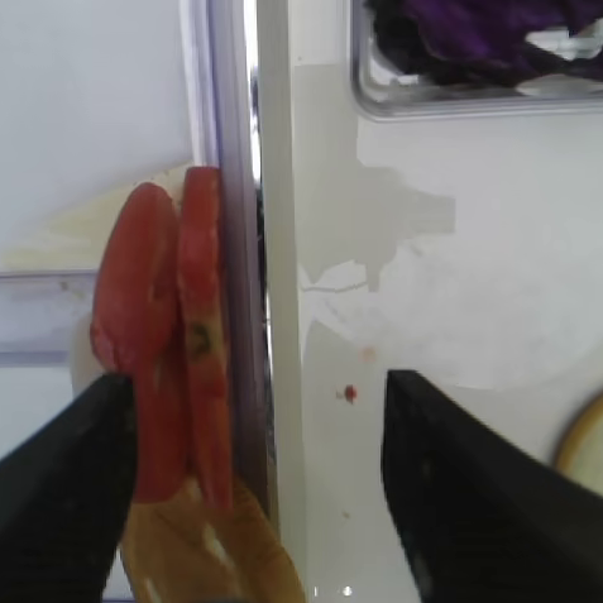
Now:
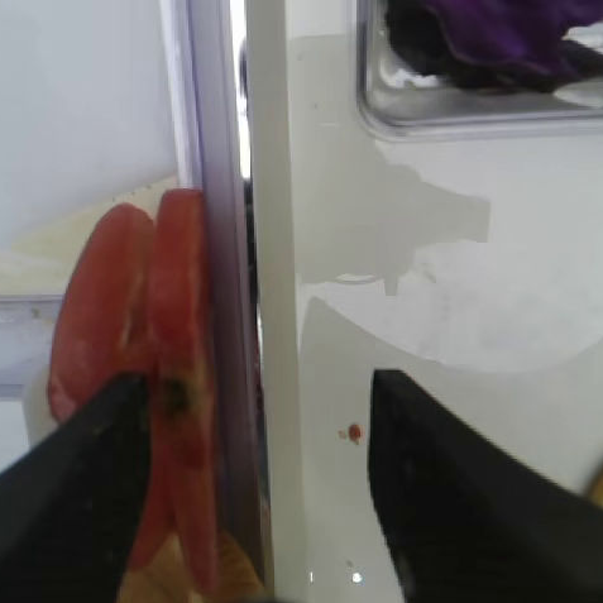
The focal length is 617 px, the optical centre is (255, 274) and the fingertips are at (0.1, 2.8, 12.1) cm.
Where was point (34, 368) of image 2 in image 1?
[63, 336]
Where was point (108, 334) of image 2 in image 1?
[139, 288]
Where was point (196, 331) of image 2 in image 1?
[216, 283]
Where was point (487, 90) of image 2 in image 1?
[460, 86]
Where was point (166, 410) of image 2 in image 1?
[191, 351]
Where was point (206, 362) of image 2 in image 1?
[222, 318]
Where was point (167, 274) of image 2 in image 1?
[193, 231]
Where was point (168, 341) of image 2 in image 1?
[194, 290]
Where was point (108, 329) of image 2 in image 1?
[139, 284]
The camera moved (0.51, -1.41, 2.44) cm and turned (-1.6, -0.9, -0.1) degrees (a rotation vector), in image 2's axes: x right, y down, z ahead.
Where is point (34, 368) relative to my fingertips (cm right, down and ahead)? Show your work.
In image 1: (63, 336)
Lens distortion: small
Without the rotation = (63, 336) rotated by (1.6, 0.9, 0.1) degrees = (74, 318)
Shift in y = 318 - 368 = -50 px
Pixels from centre = 318 - 274 = 44 px
Depth = (focal length * move down - pixels from centre * move ahead) / shift = (617 * (-1.41) - 44 * 2.44) / (-50) = (-869.97 - 107.36) / (-50) = -977.33 / (-50) = 19.5 cm
Right of the camera = (x - centre x) * depth / focal length = (34 - 255) * 19.5 / 617 = -7.0 cm
Down from the camera = (y - centre y) * depth / focal length = (368 - 274) * 19.5 / 617 = 3.0 cm
From the fingertips = (right, down, depth) - fingertips = (-7.0, 3.0, 19.5) - (0.1, 2.8, 12.1) = (-7.1, 0.2, 7.4) cm
Would the fingertips close on that exact spot? no
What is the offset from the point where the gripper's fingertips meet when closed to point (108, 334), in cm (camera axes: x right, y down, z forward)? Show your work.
In image 1: (139, 288)
Lens distortion: small
Without the rotation = (139, 288) rotated by (1.6, 0.9, 0.1) degrees = (149, 271)
Shift in y = 271 - 334 = -63 px
Pixels from centre = 271 - 274 = -3 px
Depth = (focal length * move down - pixels from centre * move ahead) / shift = (617 * (-1.41) - (-3) * 2.44) / (-63) = (-869.97 - (-7.32)) / (-63) = -862.65 / (-63) = 13.7 cm
Right of the camera = (x - centre x) * depth / focal length = (108 - 255) * 13.7 / 617 = -3.3 cm
Down from the camera = (y - centre y) * depth / focal length = (334 - 274) * 13.7 / 617 = 1.3 cm
From the fingertips = (right, down, depth) - fingertips = (-3.3, 1.3, 13.7) - (0.1, 2.8, 12.1) = (-3.4, -1.5, 1.6) cm
Would the fingertips close on that exact spot? no
